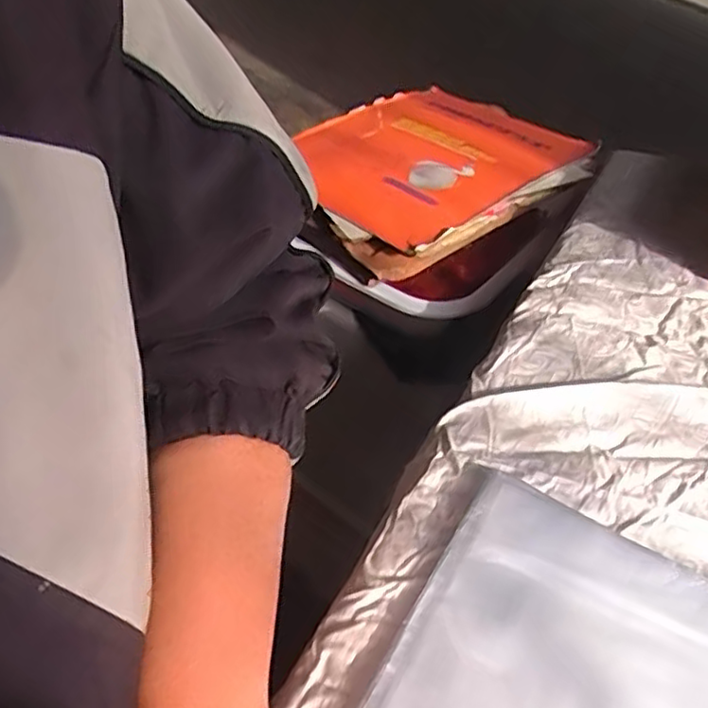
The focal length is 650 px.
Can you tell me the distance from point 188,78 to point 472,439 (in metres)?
0.259

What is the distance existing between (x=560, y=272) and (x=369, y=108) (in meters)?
0.348

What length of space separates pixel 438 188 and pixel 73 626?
0.528 m

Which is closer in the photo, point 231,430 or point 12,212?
point 12,212

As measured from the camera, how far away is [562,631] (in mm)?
309

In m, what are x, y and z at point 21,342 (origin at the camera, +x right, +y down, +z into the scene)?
(-0.091, -0.003, 0.180)

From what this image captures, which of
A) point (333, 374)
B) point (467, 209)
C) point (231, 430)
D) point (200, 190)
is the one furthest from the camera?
point (467, 209)

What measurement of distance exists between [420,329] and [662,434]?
0.260m

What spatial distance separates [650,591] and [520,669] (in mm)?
81

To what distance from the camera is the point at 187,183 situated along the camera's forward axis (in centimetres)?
22.9

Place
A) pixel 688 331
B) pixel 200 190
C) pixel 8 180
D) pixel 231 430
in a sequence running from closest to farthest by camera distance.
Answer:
pixel 8 180 → pixel 200 190 → pixel 231 430 → pixel 688 331

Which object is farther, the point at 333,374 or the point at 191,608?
the point at 333,374

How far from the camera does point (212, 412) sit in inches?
11.14

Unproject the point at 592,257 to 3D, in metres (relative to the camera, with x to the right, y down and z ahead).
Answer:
(0.200, -0.081, 0.548)

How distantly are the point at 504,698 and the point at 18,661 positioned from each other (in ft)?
0.672

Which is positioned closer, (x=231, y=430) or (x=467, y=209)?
(x=231, y=430)

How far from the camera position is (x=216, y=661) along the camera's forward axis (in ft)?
0.800

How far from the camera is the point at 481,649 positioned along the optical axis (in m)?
0.304

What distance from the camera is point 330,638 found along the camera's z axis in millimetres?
310

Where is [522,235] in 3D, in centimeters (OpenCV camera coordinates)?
(21.6, -15.2, 83.5)

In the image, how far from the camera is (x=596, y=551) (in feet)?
1.119

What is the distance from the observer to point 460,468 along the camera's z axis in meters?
0.384

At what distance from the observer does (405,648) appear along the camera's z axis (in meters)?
0.301
